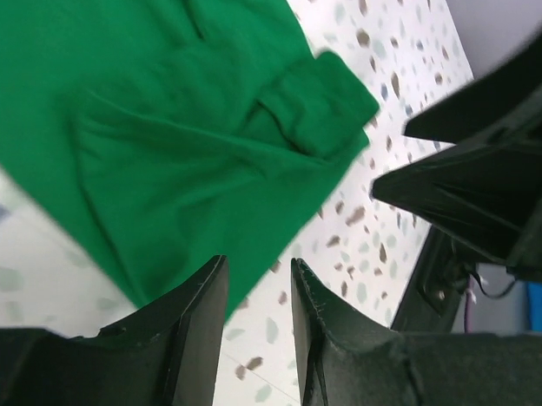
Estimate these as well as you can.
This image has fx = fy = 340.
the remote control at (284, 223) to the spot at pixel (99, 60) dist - Remote control not visible.
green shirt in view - Yes.
